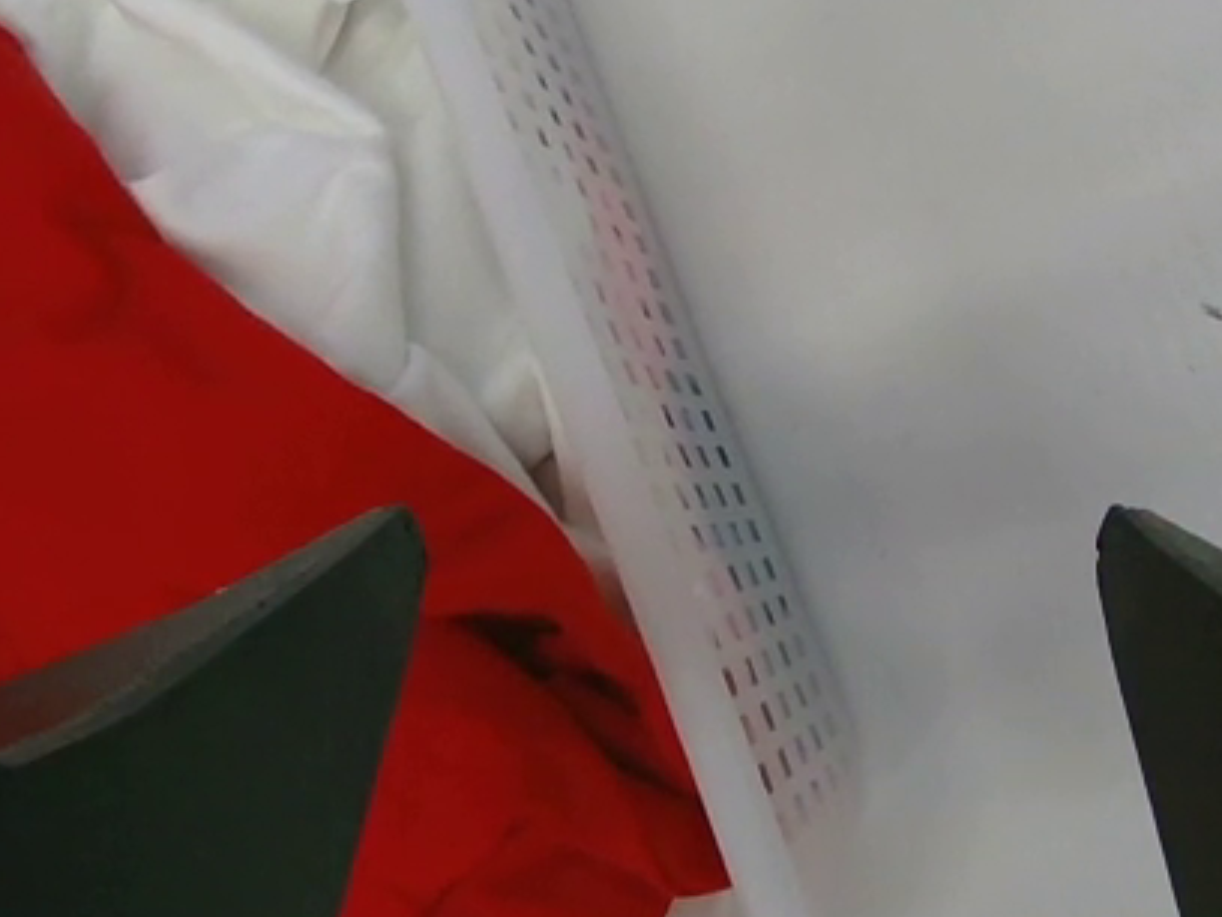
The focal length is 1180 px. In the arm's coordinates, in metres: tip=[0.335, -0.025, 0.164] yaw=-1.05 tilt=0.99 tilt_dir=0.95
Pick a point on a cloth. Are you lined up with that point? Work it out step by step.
Cloth: pixel (58, 439)
Spot straight below the gripper: (1106, 461)
Error right in the picture ≈ -0.144 m
Error up in the picture ≈ 0.009 m
Picture right, in the arm's axes = (cos(yaw), sin(yaw)) = (cos(-1.05), sin(-1.05)) = (0.498, -0.867)
Picture up, in the arm's axes = (-sin(yaw), cos(yaw)) = (0.867, 0.498)
Move = error right · picture right + error up · picture up = -0.144 · (0.498, -0.867) + 0.009 · (0.867, 0.498) = (-0.064, 0.129) m
Target = tip + move = (0.335, -0.025) + (-0.064, 0.129) = (0.271, 0.104) m
Length of the move = √((-0.064)² + 0.129²) = 0.144 m
Lined up (within 0.02 m)? 0.144 ≥ 0.02, so no
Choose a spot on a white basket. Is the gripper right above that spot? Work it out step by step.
White basket: pixel (738, 732)
Spot straight below the gripper: (1106, 461)
Error right in the picture ≈ -0.040 m
Error up in the picture ≈ -0.046 m
Picture right, in the arm's axes = (cos(yaw), sin(yaw)) = (cos(-1.05), sin(-1.05)) = (0.498, -0.867)
Picture up, in the arm's axes = (-sin(yaw), cos(yaw)) = (0.867, 0.498)
Move = error right · picture right + error up · picture up = -0.040 · (0.498, -0.867) + (-0.046) · (0.867, 0.498) = (-0.060, 0.012) m
Target = tip + move = (0.335, -0.025) + (-0.060, 0.012) = (0.275, -0.013) m
Length of the move = √((-0.060)² + 0.012²) = 0.061 m
Lined up (within 0.02 m)? 0.061 ≥ 0.02, so no
